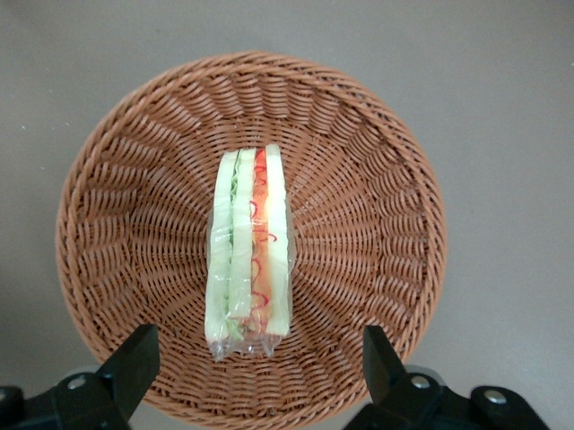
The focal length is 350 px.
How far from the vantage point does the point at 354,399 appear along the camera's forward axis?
0.914 feet

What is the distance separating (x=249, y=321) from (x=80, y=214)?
0.529 feet

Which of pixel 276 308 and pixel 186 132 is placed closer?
pixel 276 308

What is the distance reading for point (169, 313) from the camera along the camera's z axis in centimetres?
30.5

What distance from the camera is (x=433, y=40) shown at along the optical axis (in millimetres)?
303

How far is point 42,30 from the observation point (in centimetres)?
28.3

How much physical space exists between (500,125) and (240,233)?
0.263 m

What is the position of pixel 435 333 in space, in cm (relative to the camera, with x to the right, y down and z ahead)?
(14.2, 11.1, 33.7)

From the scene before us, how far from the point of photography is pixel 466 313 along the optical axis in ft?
1.106

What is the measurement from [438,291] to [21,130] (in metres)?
0.365

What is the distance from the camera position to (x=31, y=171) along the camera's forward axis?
29.5 centimetres

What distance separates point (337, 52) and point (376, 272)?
0.196 meters

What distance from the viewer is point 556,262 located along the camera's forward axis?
1.104 feet

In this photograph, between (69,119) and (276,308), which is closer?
(276,308)

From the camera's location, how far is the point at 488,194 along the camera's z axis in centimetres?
32.4

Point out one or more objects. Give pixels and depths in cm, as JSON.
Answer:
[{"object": "sandwich", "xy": [248, 256], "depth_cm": 20.5}, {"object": "basket", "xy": [117, 224], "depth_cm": 28.7}]

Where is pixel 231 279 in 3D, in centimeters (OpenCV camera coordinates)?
(-3.3, 3.4, 19.8)
